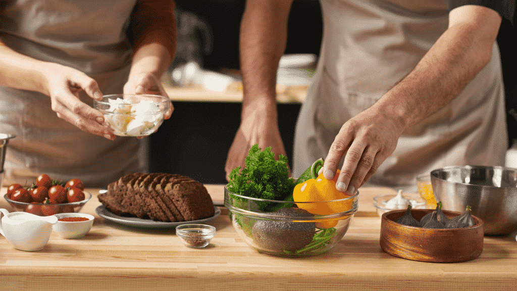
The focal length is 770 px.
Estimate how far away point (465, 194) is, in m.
1.425
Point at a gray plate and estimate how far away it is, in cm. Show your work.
Location: (148, 222)
Edge pixels: (95, 211), (218, 215)
Size in the image = √((218 - 95)² + (215 - 211)²) = 123 px
True size ≈ 23.0 cm
Depth = focal length · true size / size in the image = 770 · 23.0 / 123 = 144.0 cm
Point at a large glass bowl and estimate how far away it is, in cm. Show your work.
Location: (287, 224)
Edge pixels: (231, 220), (347, 229)
Size in the image = √((347 - 231)² + (229 - 220)²) = 116 px
True size ≈ 19.8 cm
Depth = focal length · true size / size in the image = 770 · 19.8 / 116 = 131.4 cm
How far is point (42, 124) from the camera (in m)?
1.863
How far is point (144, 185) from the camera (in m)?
1.465
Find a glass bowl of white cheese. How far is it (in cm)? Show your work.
Location: (133, 112)
Edge pixels: (93, 107), (165, 113)
Size in the image = √((165 - 93)² + (113 - 107)²) = 72 px
True size ≈ 14.4 cm
Depth = focal length · true size / size in the image = 770 · 14.4 / 72 = 154.0 cm
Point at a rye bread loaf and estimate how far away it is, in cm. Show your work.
Location: (158, 198)
Edge pixels: (100, 193), (212, 203)
Size in the image = √((212 - 100)² + (203 - 193)²) = 112 px
True size ≈ 21.6 cm
Depth = focal length · true size / size in the image = 770 · 21.6 / 112 = 148.5 cm
